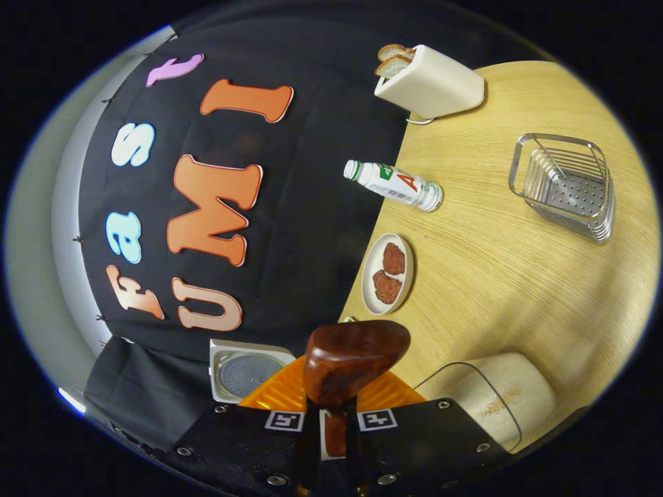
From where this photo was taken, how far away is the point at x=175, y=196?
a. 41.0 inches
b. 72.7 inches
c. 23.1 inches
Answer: c
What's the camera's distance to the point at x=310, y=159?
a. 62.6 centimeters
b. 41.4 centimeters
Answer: a
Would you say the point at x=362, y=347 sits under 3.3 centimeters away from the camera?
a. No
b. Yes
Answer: a
